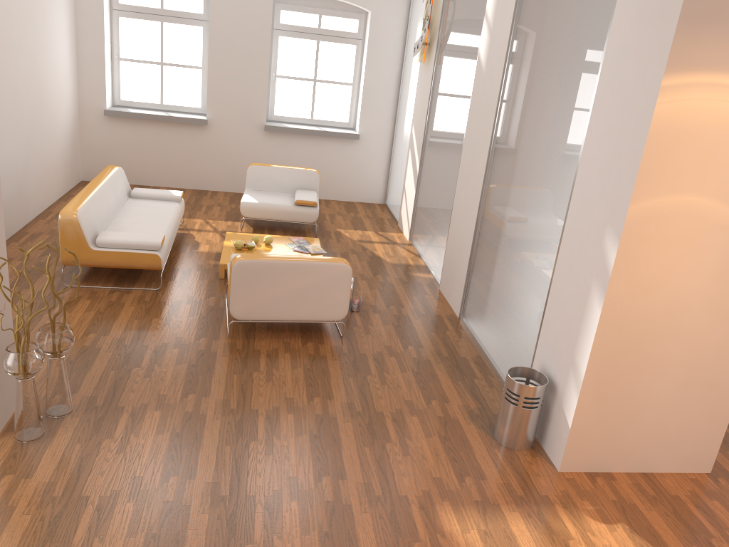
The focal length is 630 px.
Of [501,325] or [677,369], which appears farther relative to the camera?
[501,325]

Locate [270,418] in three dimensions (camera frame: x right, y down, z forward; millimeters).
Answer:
(-581, 892, 3888)

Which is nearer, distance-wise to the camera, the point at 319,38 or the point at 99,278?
the point at 99,278

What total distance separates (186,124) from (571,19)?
6.03m

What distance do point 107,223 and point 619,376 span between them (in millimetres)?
4607

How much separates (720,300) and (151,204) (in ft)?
17.7

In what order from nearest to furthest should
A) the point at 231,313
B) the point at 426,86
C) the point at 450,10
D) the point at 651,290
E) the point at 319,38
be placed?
the point at 651,290
the point at 231,313
the point at 450,10
the point at 426,86
the point at 319,38

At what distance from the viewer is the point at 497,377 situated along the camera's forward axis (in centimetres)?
472

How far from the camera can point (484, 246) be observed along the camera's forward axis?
5.20m

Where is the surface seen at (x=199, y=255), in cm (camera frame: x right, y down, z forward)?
(-169, -19, 646)

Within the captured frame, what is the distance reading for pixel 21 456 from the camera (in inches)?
130

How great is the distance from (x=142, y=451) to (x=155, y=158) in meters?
6.12

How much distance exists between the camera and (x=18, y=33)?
623 cm

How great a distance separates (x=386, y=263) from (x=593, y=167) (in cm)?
357

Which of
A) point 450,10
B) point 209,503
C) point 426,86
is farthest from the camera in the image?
point 426,86

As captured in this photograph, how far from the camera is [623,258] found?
3.26m

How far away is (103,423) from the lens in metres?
3.65

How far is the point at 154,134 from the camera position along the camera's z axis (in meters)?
8.64

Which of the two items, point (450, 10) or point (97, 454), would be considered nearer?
point (97, 454)

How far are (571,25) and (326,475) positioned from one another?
3.07 metres

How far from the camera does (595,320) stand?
341 centimetres

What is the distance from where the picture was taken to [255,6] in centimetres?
825

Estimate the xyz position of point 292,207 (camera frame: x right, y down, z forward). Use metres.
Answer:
(-0.84, -0.77, 7.37)
